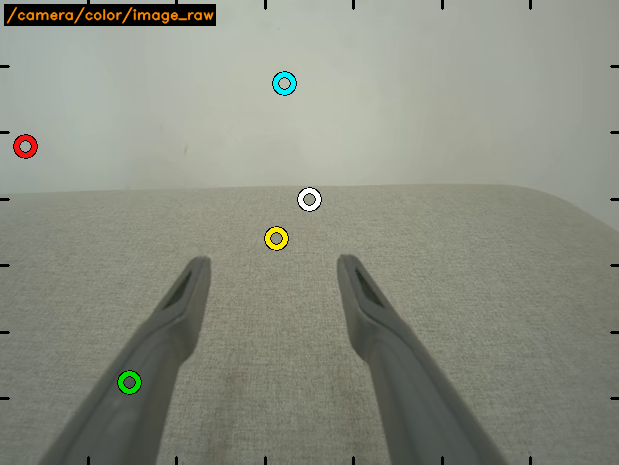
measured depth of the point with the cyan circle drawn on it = 19 inches
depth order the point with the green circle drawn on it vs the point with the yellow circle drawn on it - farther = The point with the yellow circle drawn on it
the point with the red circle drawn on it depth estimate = 20 inches
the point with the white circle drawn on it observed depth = 13 inches
